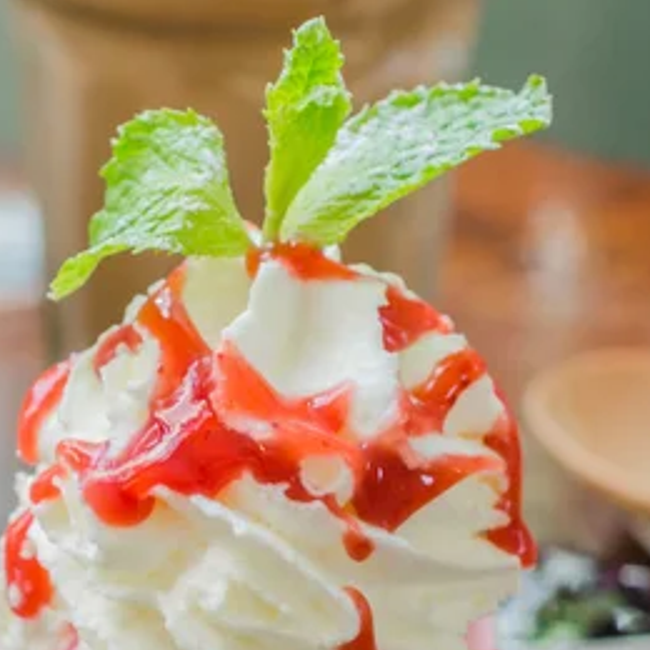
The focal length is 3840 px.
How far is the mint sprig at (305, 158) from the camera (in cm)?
39.9
